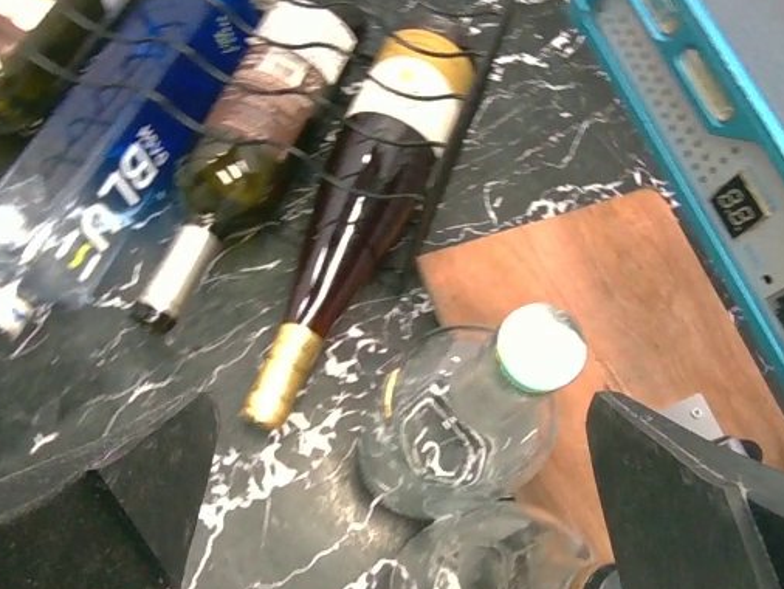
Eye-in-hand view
> After mirroring the image left-to-right, would the wine bottle at (x=406, y=107) sit to the right or left of the blue bottle at (x=82, y=186)?
left
> If you numbered the wine bottle at (x=406, y=107) and the blue bottle at (x=82, y=186) from right to left, which would get number 1: the wine bottle at (x=406, y=107) or the blue bottle at (x=82, y=186)?
the wine bottle
